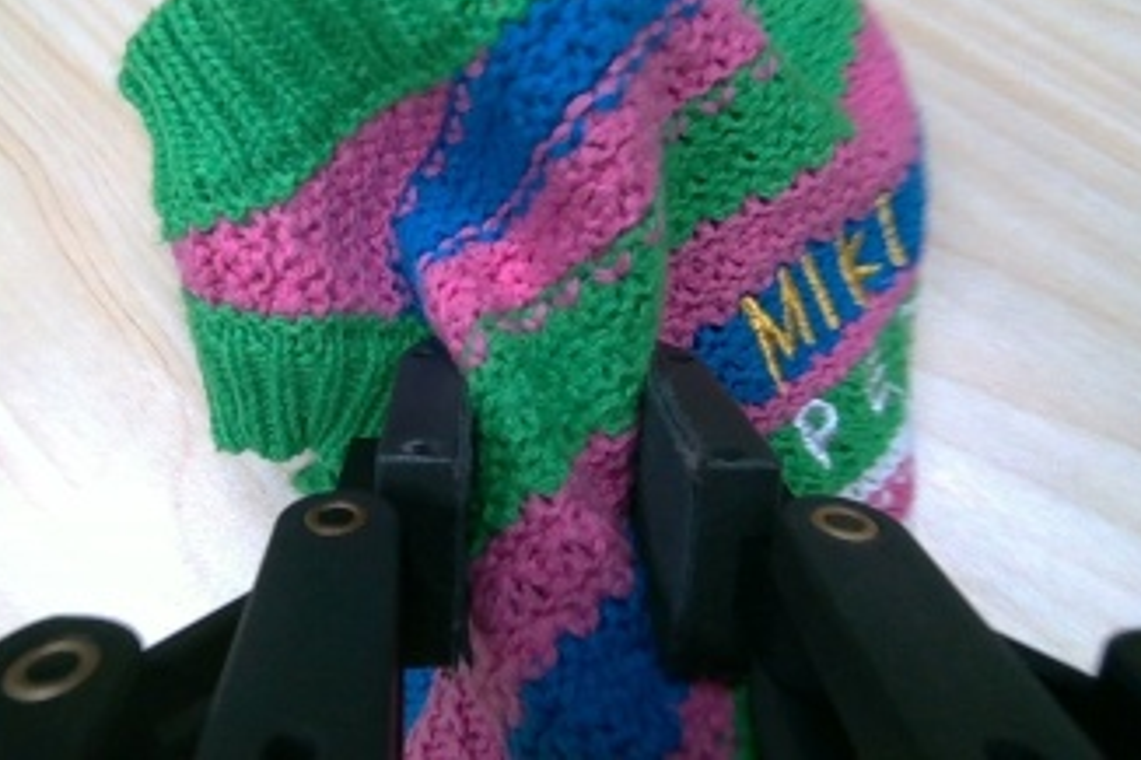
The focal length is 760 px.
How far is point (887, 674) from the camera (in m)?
0.05
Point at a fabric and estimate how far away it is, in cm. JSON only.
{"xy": [537, 141], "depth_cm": 8.3}
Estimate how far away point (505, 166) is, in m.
0.09
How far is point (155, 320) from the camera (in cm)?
15.2
